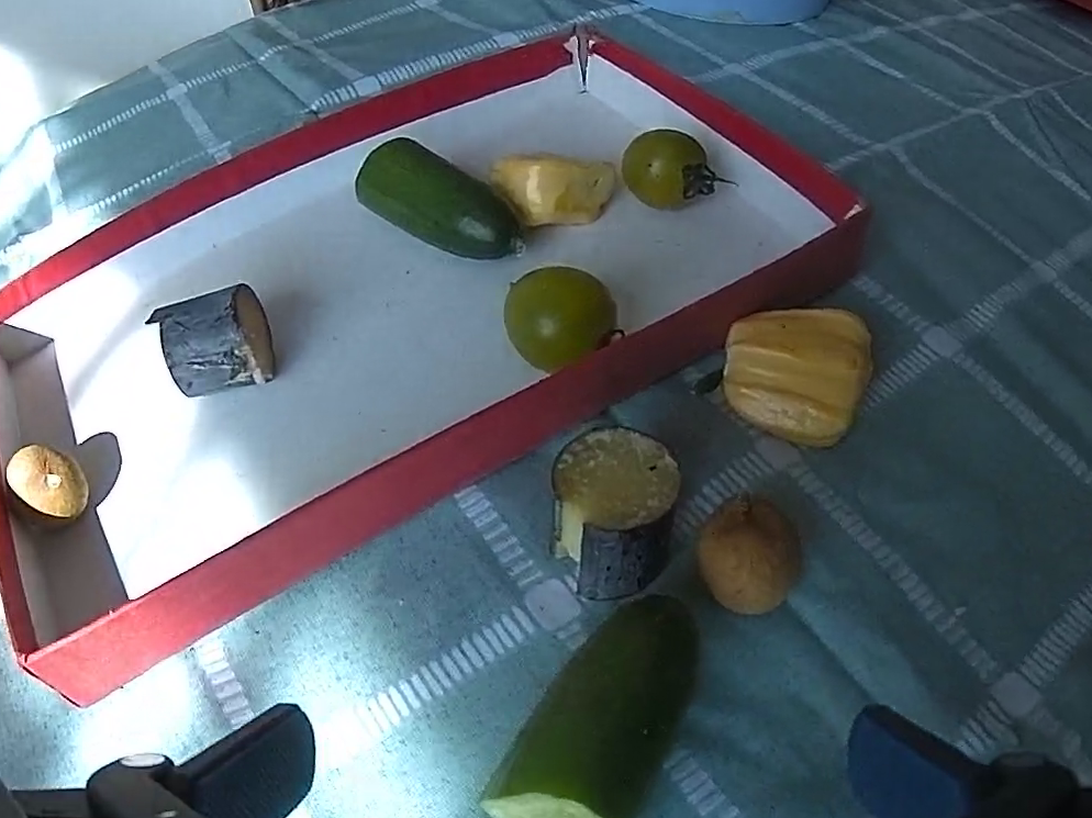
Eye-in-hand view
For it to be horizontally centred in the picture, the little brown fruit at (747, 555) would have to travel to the left.
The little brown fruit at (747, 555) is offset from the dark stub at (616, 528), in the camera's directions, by 3 centimetres to the right, 1 centimetre down and 1 centimetre forward.
